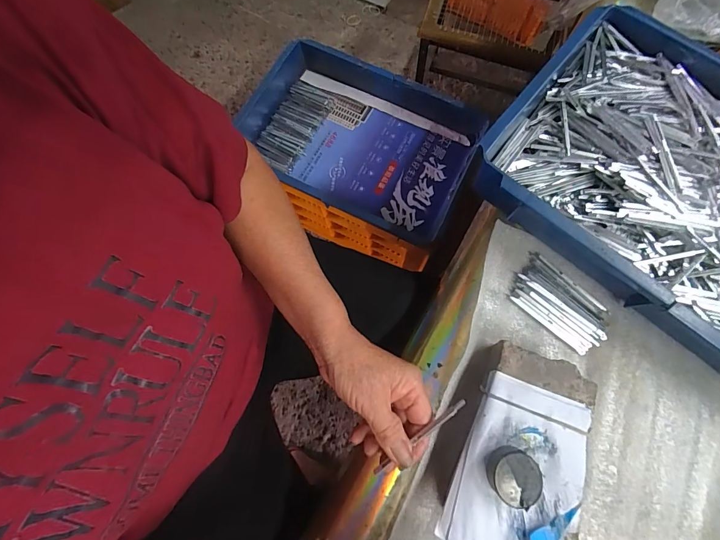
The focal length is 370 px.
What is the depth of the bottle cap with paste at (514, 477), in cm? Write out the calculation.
Edge pixels: (514, 447), (514, 508)
Actual span ≈ 4.9 cm
Span in pixels = 508 − 447 = 61 px
Distance = focal length × actual span ÷ span in pixels = 370 × 4.9 ÷ 61 = 29.7 cm
